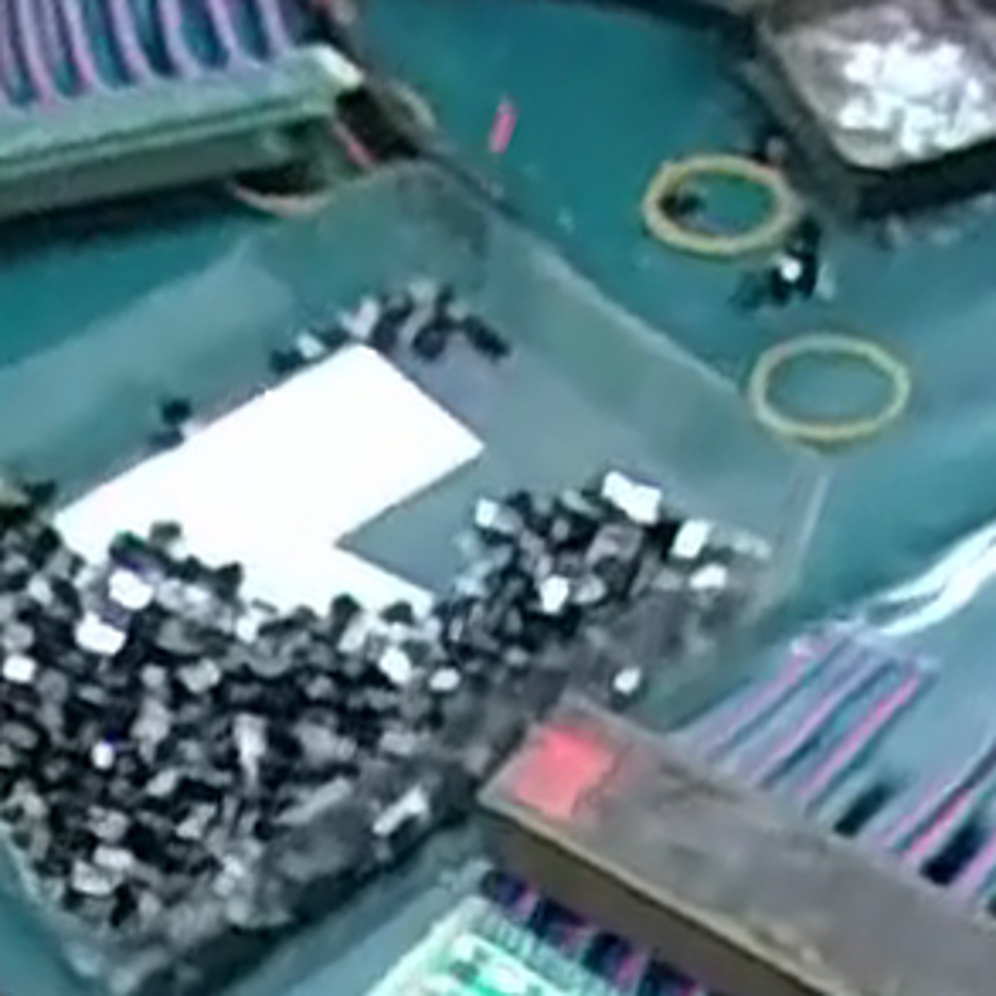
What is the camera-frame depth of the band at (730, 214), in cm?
63.0
